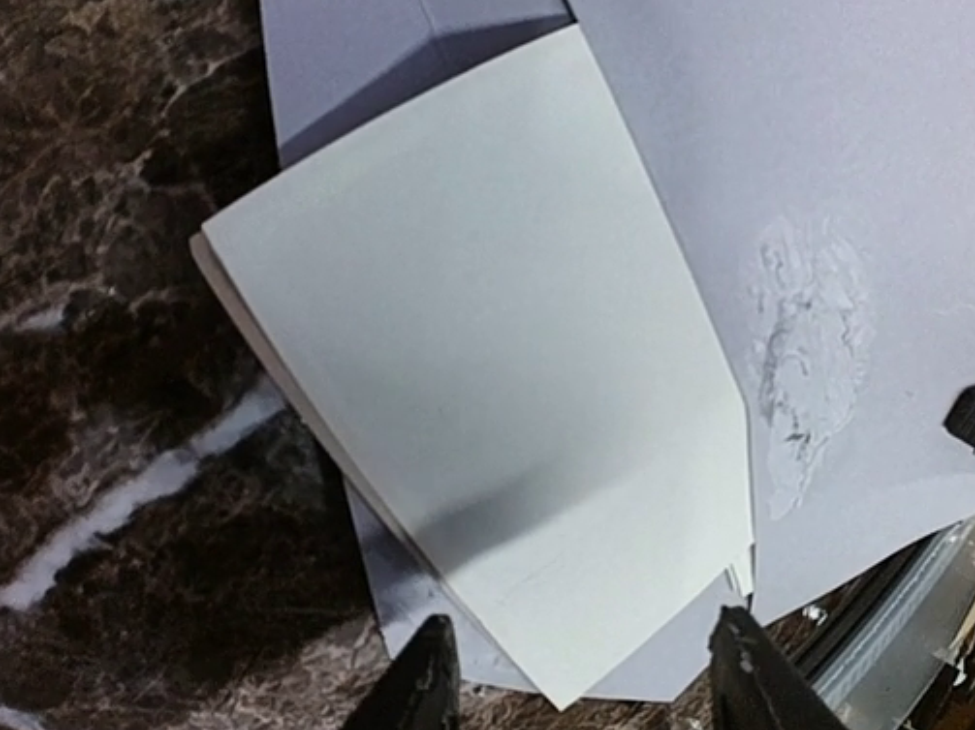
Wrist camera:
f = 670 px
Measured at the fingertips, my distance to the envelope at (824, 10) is 0.104m.
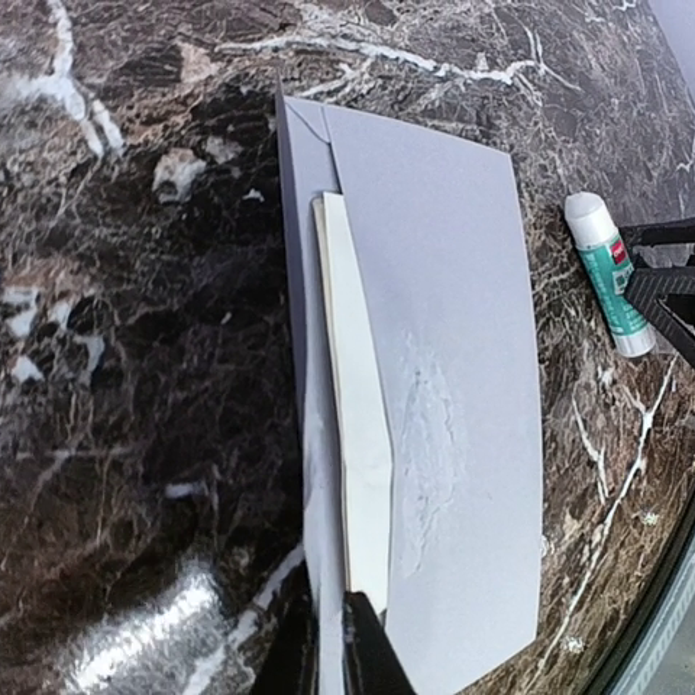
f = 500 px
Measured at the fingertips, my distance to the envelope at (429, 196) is 0.134m.
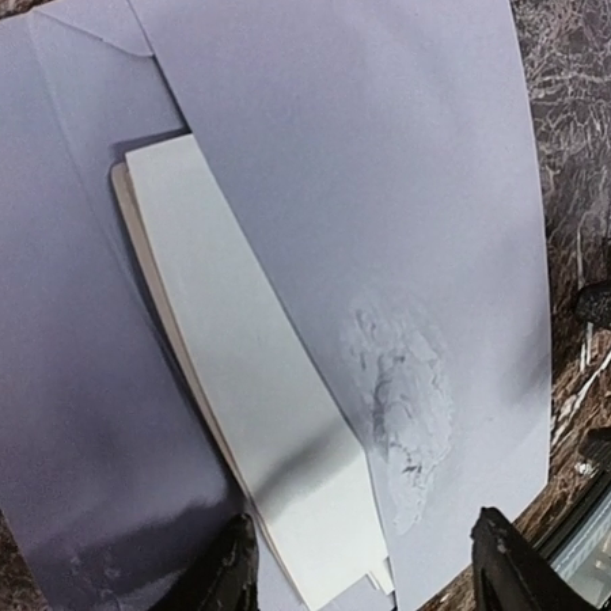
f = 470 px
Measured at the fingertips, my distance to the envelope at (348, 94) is 0.093m.
